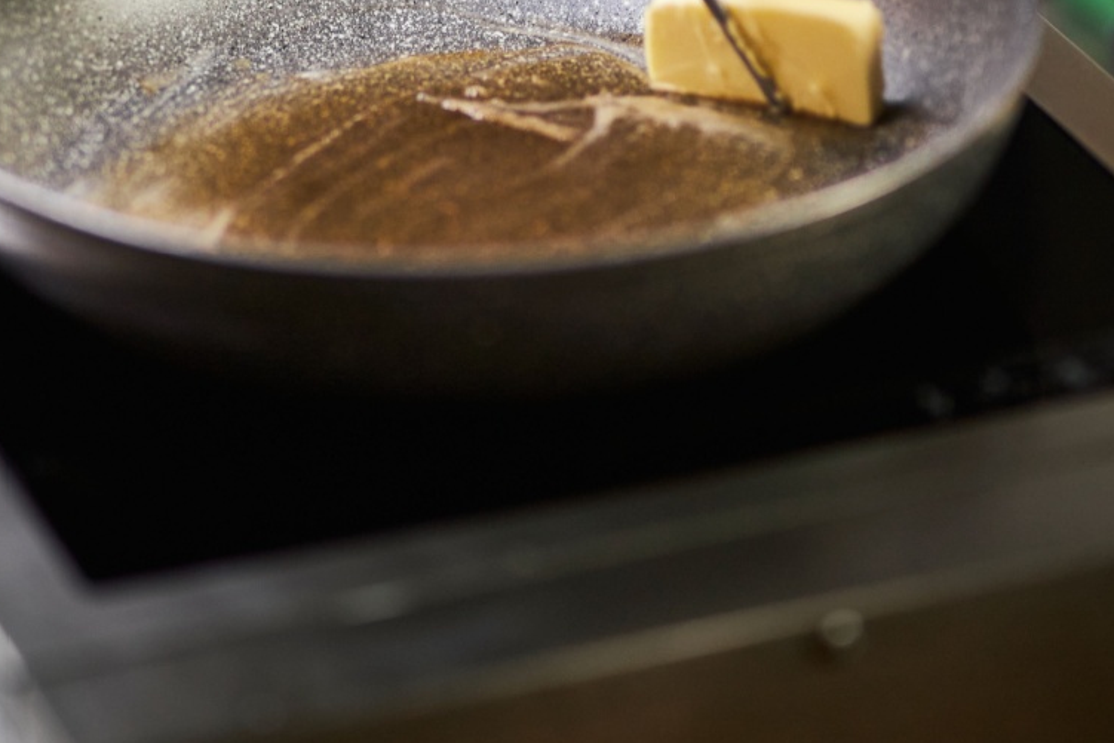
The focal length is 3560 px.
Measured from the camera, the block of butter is 0.896 m away.
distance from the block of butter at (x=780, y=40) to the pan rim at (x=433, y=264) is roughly 0.169 m
